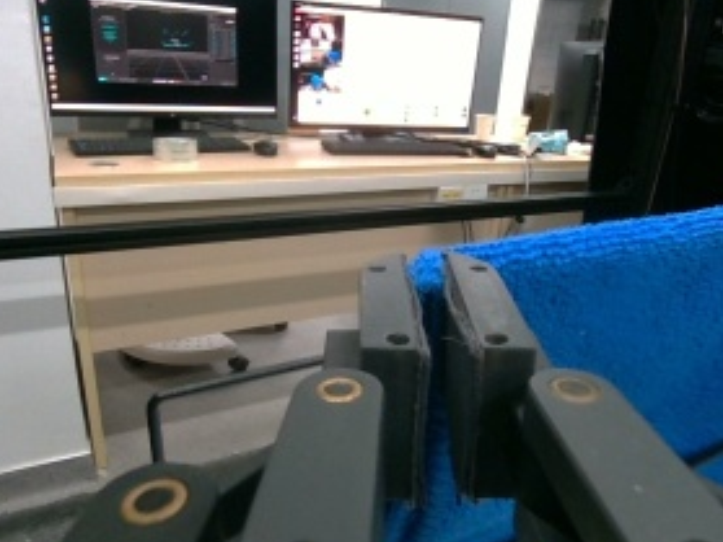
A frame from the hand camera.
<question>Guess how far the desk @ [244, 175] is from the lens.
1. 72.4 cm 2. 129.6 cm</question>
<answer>2. 129.6 cm</answer>
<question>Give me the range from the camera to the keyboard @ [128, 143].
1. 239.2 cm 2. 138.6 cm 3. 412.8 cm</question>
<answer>2. 138.6 cm</answer>
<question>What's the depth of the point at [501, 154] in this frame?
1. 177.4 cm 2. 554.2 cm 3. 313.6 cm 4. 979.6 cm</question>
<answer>1. 177.4 cm</answer>
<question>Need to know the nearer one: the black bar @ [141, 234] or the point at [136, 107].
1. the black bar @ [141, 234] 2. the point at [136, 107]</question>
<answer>1. the black bar @ [141, 234]</answer>
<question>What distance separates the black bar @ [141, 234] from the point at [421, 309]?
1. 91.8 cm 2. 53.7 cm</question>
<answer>1. 91.8 cm</answer>
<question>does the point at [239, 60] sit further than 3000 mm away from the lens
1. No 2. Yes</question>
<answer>1. No</answer>
